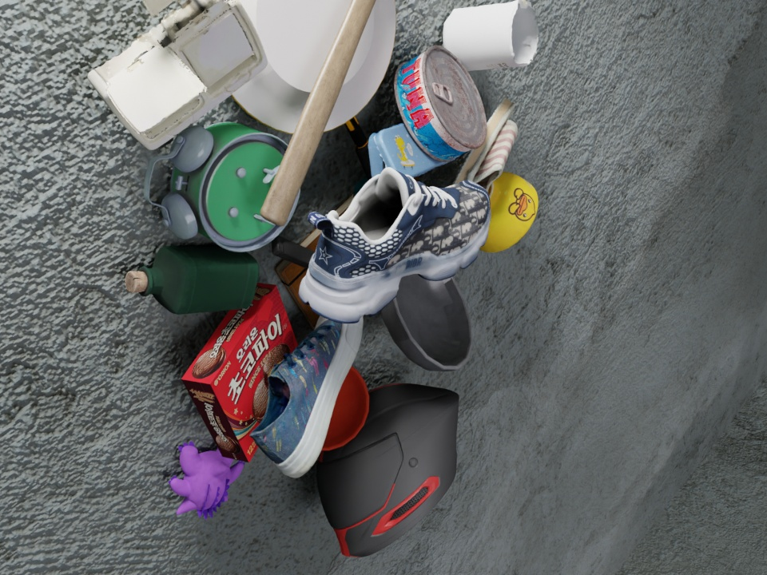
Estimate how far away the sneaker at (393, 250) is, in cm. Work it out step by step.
Edge pixels: (300, 286), (489, 197)
Physical size across the line of sight ≈ 22.4 cm
Size in pixels = √((489 - 300)² + (286 - 197)²) = 209 px
Focal length ≈ 730 px
Distance = focal length · physical size / size in pixels = 730 · 22.4 / 209 = 78.2 cm
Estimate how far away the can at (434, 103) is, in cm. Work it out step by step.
Edge pixels: (416, 57), (464, 153)
Physical size across the line of sight ≈ 12.9 cm
Size in pixels = √((464 - 416)² + (153 - 57)²) = 107 px
Distance = focal length · physical size / size in pixels = 730 · 12.9 / 107 = 88.0 cm
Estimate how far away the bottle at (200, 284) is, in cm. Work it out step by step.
Edge pixels: (125, 280), (258, 278)
Physical size across the line of sight ≈ 13.6 cm
Size in pixels = √((258 - 125)² + (280 - 278)²) = 133 px
Distance = focal length · physical size / size in pixels = 730 · 13.6 / 133 = 74.6 cm
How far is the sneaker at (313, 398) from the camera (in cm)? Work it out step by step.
Edge pixels: (331, 320), (277, 468)
Physical size across the line of sight ≈ 18.4 cm
Size in pixels = √((331 - 277)² + (468 - 320)²) = 158 px
Distance = focal length · physical size / size in pixels = 730 · 18.4 / 158 = 85.0 cm
